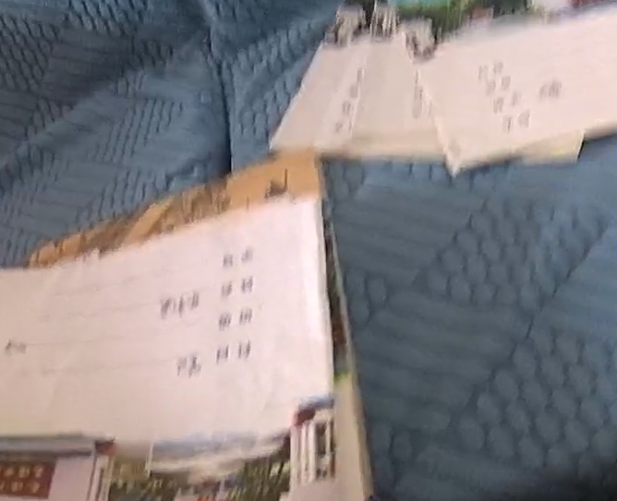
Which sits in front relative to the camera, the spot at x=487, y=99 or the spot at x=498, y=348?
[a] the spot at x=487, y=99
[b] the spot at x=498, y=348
b
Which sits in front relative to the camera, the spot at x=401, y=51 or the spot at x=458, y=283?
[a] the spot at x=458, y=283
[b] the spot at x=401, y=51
a
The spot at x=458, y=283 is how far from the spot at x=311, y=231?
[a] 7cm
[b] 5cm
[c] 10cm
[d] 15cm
a
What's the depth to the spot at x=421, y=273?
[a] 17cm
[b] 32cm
b
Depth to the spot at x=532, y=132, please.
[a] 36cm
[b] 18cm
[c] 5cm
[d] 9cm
a
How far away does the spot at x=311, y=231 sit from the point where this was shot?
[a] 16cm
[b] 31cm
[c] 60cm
b
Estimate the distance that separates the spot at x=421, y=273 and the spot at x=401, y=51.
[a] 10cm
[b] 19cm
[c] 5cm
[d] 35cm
b
